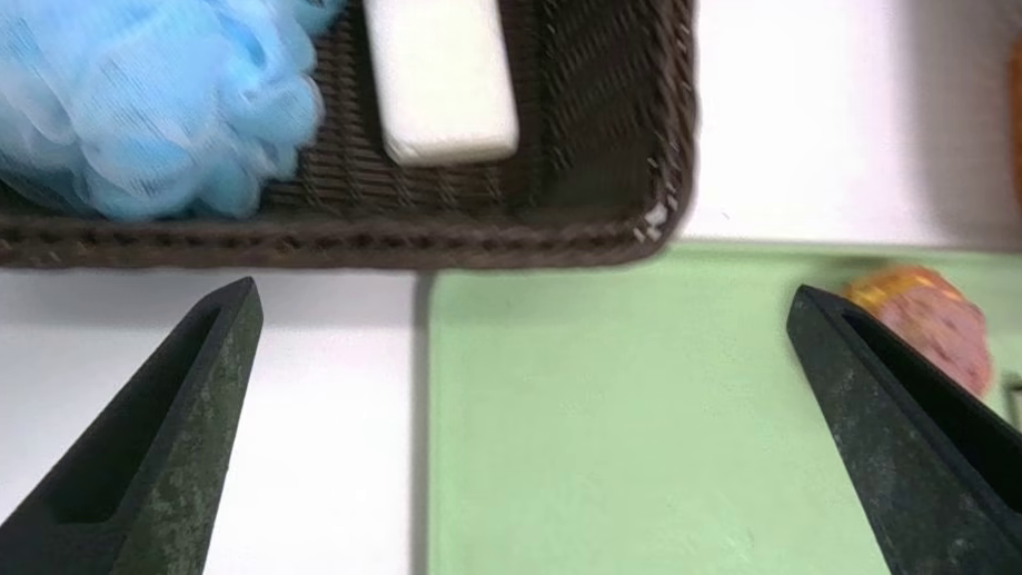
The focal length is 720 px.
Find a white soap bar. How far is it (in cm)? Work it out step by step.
Location: (432, 5)
Edge pixels: (373, 75), (507, 55)
Size in the image = sqrt((507 - 373)^2 + (75 - 55)^2) = 135 px
Physical size: about 6.0 cm
Depth = focal length * physical size / size in the image = 720 * 6.0 / 135 = 32.0 cm
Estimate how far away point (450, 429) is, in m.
0.340
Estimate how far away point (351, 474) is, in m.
0.334
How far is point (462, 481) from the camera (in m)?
0.338
